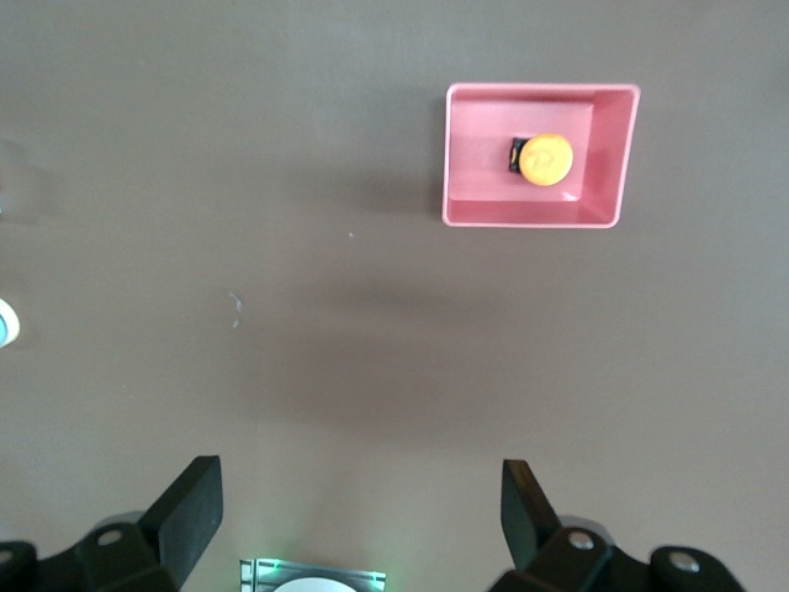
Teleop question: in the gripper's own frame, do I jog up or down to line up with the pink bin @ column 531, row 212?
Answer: Up
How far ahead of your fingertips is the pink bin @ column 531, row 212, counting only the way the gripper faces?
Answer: 0.274 m
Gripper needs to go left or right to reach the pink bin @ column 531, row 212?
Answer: Right
